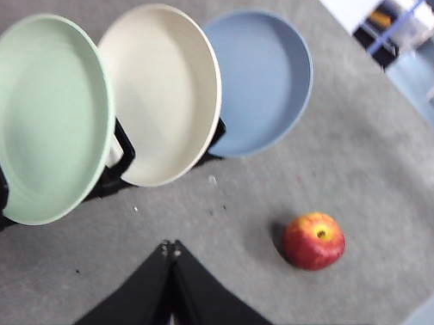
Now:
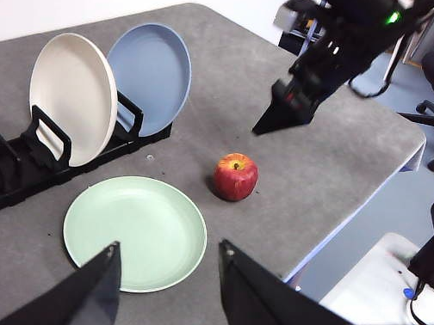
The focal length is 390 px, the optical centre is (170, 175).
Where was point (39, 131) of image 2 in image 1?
hidden
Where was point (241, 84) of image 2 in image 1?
[326, 100]
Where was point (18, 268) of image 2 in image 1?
[32, 318]
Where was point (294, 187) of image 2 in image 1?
[366, 260]
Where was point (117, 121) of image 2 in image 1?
hidden
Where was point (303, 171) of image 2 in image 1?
[378, 240]
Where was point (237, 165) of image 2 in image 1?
[323, 233]
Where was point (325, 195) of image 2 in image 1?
[398, 280]
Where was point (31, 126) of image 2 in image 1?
hidden
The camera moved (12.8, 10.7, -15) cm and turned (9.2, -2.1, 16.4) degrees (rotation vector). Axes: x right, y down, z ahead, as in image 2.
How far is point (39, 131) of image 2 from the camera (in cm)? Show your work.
Same point in image 1: hidden, so can't triangulate
Depth ≈ 65.7 cm
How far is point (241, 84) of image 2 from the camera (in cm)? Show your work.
Same point in image 1: (326, 100)
Lens distortion: small
With the camera's turn undone = (326, 100) rotated by (-9.2, 2.1, -16.4) degrees = (320, 120)
Disparity in x = 320 − 241 = 79 px
Pixels from centre = 320 − 170 = 150 px
Depth = (focal length × move right − pixels from centre × move ahead) ÷ disparity = (390 × 12.8 − 150 × (-15)) ÷ 79 = (4992 − (-2250)) ÷ 79 = 7242 ÷ 79 = 91.7 cm
